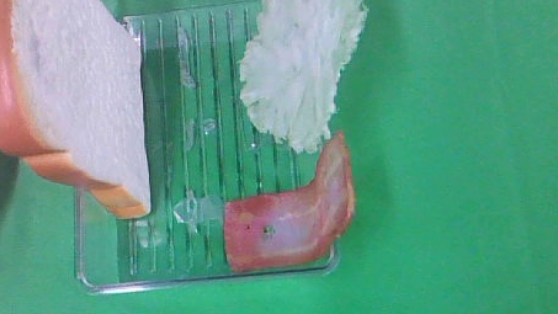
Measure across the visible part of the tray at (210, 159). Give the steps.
Real size ≈ 16.9 cm
Edge pixels: (182, 10), (208, 280)
Apparent size = sqrt((208 - 182)^2 + (280 - 10)^2) = 271 px
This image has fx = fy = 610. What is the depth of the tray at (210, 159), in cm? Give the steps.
Distance = focal length * real size / apparent size = 610 * 16.9 / 271 = 38.0 cm
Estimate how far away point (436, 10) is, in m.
0.368
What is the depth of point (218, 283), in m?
0.349
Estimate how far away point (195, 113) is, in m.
0.370
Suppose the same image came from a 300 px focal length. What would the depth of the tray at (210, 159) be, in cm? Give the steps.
Distance = focal length * real size / apparent size = 300 * 16.9 / 271 = 18.7 cm
